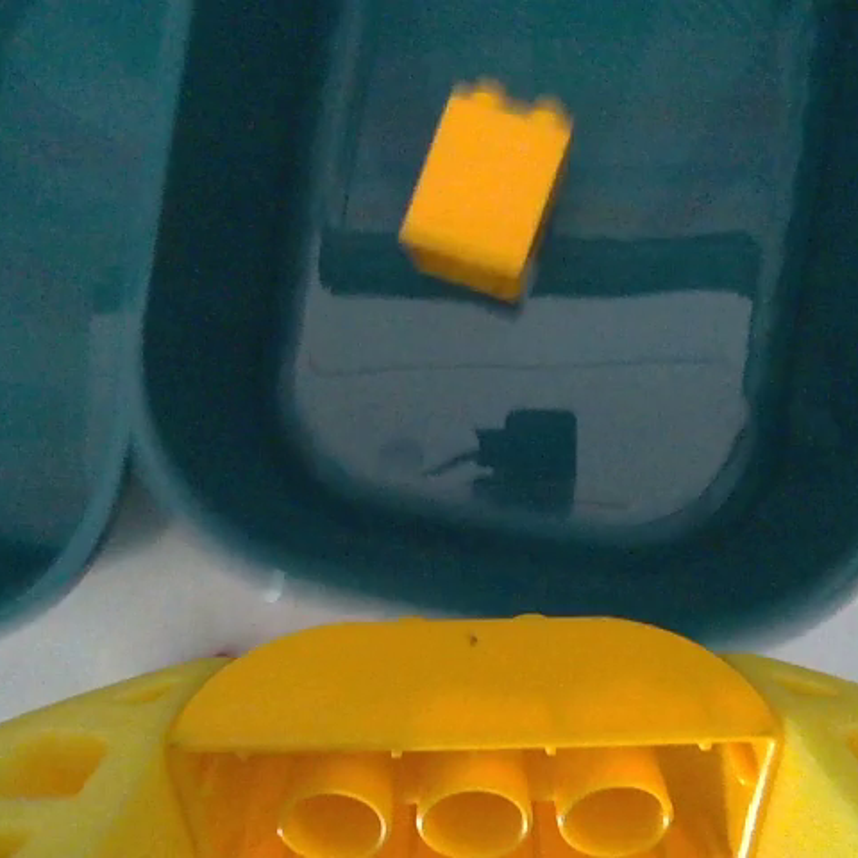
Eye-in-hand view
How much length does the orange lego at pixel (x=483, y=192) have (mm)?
47 millimeters.
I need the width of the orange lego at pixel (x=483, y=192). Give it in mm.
32 millimeters.
